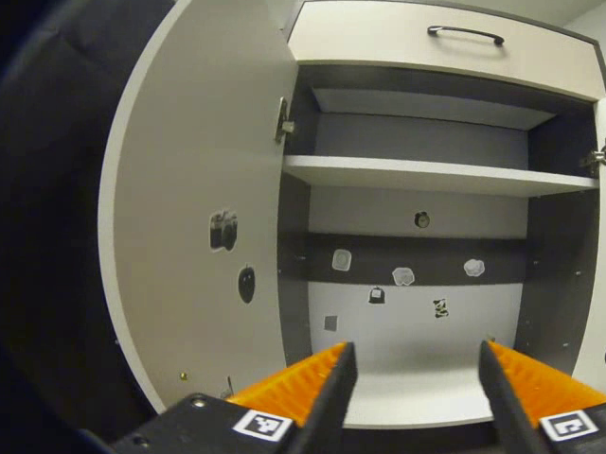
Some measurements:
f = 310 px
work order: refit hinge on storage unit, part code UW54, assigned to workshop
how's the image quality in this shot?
a bit soft, with wide-angle distortion
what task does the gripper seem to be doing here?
it seems to be reaching toward an open cabinet, maybe to handle something in it or move its door.
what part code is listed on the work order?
the part code listed is UW54.
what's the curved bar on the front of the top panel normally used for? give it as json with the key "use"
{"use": "pulling the panel open"}
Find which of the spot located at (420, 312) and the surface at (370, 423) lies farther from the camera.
spot located at (420, 312)
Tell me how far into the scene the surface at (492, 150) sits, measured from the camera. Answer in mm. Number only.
535
